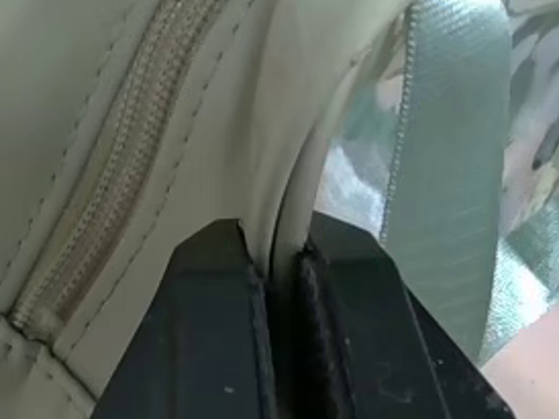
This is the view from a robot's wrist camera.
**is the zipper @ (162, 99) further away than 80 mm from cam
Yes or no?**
Yes

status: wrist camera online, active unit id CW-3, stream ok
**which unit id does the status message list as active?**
CW-3

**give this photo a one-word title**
pinched

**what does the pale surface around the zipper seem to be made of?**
it looks like smooth leather or faux leather.

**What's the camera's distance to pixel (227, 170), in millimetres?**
103 mm

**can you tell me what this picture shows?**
a close-up of dark gripper fingers holding a fold of pale, leathery material, with a stitched zipper on the left and a greenish ribbon-like strip on the right.

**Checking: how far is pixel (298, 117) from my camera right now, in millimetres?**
89 mm

